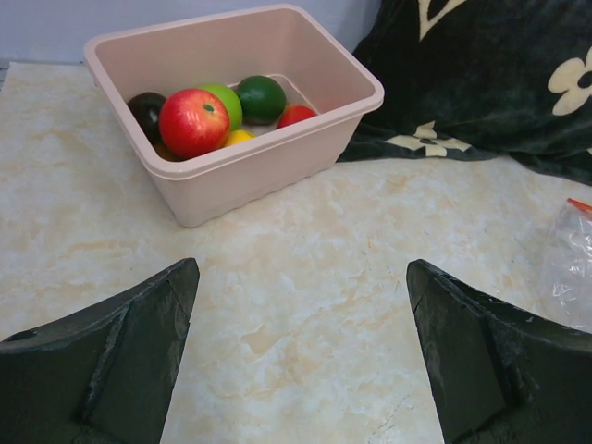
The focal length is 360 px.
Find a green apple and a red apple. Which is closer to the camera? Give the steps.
Green apple: pixel (223, 90), depth ≈ 47.9 cm
Red apple: pixel (194, 120), depth ≈ 39.4 cm
Compare the depths: 39.4 < 47.9
Closer to the camera: red apple
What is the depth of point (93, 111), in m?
0.521
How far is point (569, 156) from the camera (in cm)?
60.6
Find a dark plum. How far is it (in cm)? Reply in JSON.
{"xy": [144, 105], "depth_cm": 43.3}
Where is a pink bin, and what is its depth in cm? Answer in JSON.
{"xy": [278, 42], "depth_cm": 52.5}
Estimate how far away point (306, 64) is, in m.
0.524
